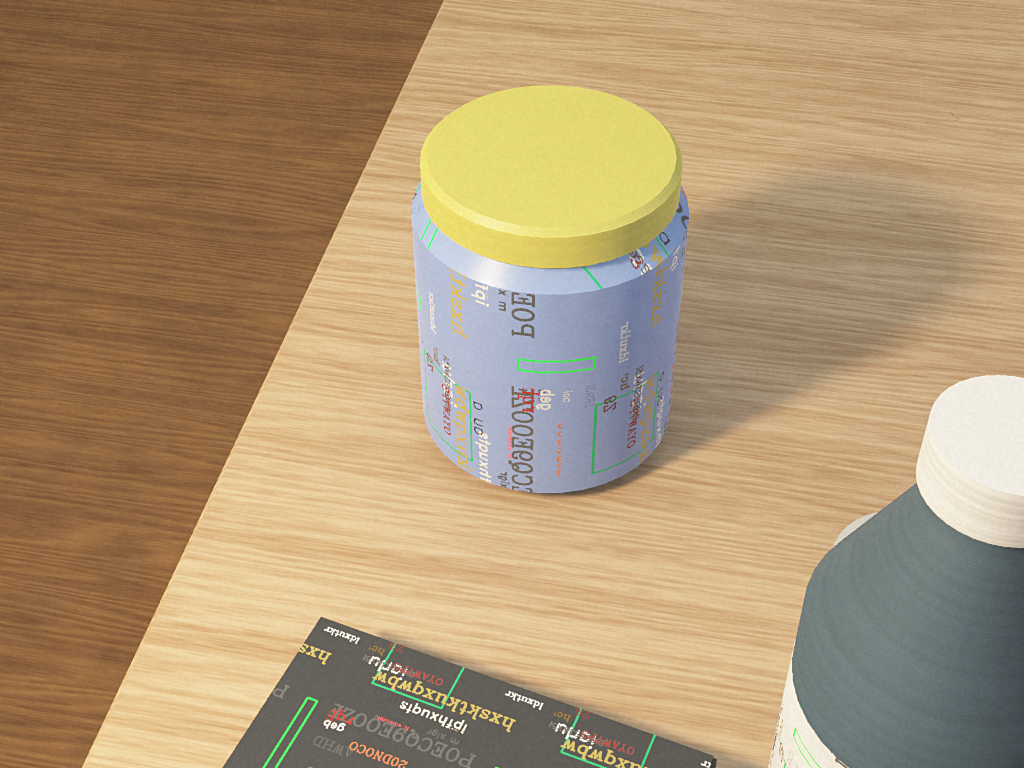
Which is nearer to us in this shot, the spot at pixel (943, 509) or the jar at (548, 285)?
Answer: The spot at pixel (943, 509) is nearer the lens.
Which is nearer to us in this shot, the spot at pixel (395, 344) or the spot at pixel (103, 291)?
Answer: The spot at pixel (395, 344) is nearer the lens.
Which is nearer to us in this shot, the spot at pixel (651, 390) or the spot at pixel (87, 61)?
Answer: The spot at pixel (651, 390) is nearer the lens.
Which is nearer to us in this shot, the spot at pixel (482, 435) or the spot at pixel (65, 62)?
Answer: The spot at pixel (482, 435) is nearer the lens.
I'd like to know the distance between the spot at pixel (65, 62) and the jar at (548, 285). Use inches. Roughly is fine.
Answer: I get 75 in.
